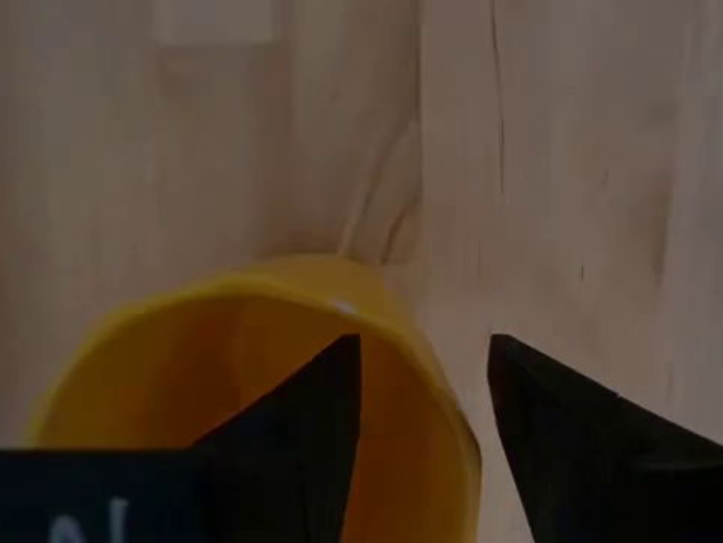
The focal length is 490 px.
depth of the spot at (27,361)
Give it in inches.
I'd estimate 7.3 in.
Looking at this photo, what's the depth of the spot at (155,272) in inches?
7.1 in or so.
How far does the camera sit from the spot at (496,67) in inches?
6.6 in from the camera.
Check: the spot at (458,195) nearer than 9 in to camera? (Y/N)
Y
